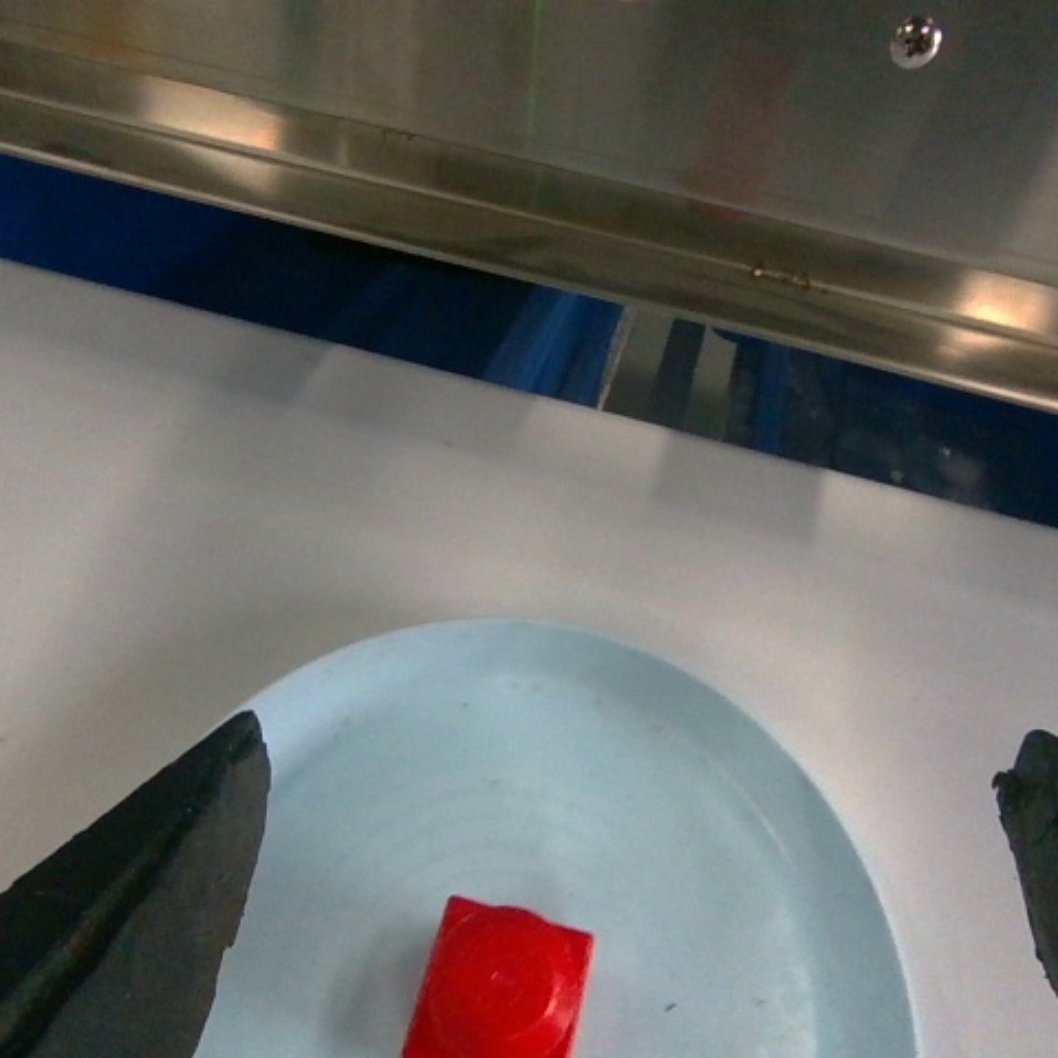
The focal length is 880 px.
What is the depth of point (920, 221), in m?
0.193
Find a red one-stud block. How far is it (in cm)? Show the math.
Location: (501, 986)
Opposite edges: (426, 974), (581, 1010)
Apparent span = √((581 - 426)² + (1010 - 974)²) = 159 px
Actual span ≈ 2.8 cm
Depth = focal length × actual span / apparent span = 880 × 2.8 / 159 = 15.5 cm
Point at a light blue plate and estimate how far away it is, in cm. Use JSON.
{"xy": [717, 814], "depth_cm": 22.8}
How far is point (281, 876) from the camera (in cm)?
21.1
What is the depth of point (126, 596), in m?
0.255
